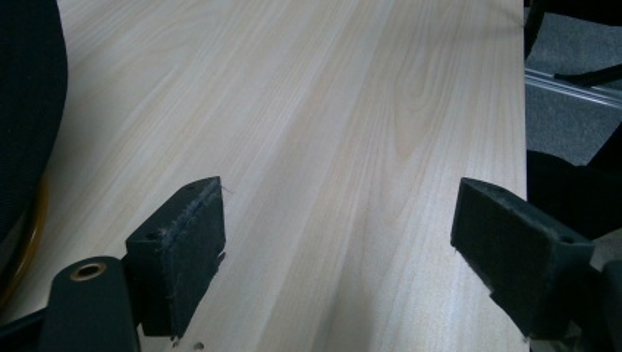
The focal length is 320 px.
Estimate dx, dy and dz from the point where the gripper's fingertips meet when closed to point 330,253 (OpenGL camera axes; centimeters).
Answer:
(0.0, -2.9, -3.8)

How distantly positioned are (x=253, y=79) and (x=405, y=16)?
0.14 m

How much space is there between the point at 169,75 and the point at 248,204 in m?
0.11

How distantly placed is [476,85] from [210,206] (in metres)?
0.20

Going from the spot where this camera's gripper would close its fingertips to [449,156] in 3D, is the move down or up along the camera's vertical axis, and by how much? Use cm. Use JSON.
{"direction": "up", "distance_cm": 1.9}

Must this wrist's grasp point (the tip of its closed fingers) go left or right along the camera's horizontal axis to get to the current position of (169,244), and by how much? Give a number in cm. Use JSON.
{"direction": "left", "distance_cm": 3.9}

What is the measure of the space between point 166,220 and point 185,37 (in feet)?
0.67

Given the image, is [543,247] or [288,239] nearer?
[543,247]

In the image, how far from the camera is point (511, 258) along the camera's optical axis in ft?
0.25

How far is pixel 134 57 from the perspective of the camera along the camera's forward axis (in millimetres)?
218

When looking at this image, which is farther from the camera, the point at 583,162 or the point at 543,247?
the point at 583,162

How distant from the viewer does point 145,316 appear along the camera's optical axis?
0.223 feet

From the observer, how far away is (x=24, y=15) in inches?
4.90

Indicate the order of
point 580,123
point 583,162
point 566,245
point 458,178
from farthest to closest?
point 580,123, point 583,162, point 458,178, point 566,245

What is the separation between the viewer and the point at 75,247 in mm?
147

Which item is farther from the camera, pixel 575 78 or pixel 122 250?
pixel 575 78

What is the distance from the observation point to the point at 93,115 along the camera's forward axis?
19.0cm

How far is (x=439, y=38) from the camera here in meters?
0.24

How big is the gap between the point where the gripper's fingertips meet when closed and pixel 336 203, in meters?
0.05

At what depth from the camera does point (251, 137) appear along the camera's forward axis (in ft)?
0.61

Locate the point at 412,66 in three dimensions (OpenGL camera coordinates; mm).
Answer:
(72, 78, -225)

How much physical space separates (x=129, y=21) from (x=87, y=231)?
171mm

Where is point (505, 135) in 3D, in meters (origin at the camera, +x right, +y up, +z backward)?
(0.120, 0.025, -0.195)

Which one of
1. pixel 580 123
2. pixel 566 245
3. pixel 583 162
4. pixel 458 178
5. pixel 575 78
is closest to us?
pixel 566 245

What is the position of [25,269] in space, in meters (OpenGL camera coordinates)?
(-0.127, -0.041, -0.141)

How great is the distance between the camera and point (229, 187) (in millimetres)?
168

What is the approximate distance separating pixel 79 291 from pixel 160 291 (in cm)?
1.4
